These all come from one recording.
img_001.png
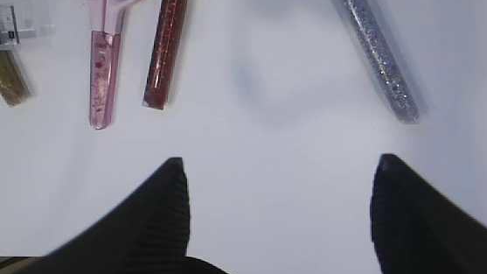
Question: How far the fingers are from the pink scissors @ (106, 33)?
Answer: about 21.0 cm

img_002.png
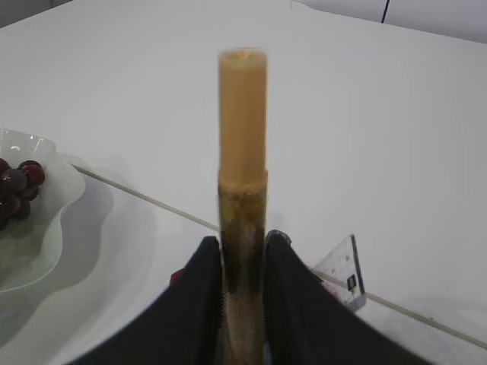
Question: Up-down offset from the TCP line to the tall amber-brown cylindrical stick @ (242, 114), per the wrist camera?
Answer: 4.7 cm up

